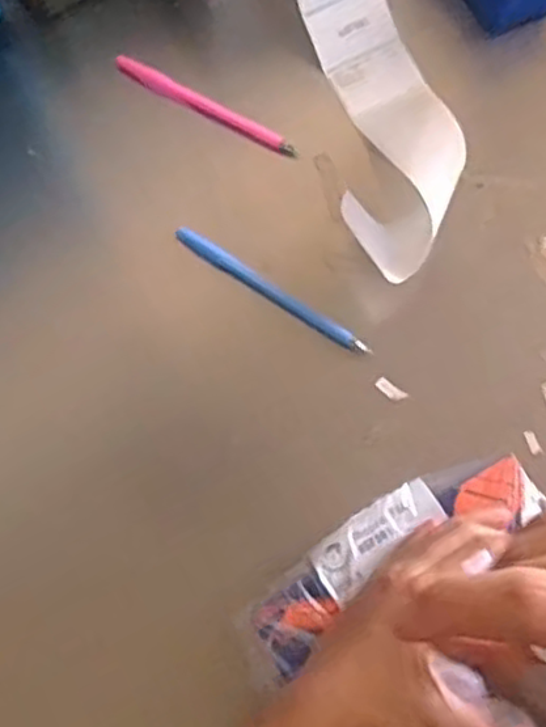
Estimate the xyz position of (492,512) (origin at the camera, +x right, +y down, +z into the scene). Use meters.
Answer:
(0.117, 0.079, 0.453)

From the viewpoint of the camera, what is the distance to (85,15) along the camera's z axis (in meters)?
0.68

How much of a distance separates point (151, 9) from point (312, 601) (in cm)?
48.9

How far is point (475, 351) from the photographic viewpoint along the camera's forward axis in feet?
1.85

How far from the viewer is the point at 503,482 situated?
0.48 meters

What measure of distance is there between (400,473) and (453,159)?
0.723ft

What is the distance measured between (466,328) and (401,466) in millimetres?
104

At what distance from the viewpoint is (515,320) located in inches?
22.40

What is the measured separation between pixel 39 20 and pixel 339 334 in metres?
0.37

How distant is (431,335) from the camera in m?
0.57

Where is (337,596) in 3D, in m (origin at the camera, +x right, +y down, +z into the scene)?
(0.035, 0.128, 0.468)

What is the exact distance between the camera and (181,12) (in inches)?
26.74

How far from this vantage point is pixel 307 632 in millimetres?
458

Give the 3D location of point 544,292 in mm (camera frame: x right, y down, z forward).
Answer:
(185, -49, 574)

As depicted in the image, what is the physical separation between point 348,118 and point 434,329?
0.558ft

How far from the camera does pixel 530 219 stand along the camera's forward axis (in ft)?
1.94

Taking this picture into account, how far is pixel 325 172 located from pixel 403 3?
185 mm

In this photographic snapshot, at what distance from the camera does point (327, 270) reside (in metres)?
0.59
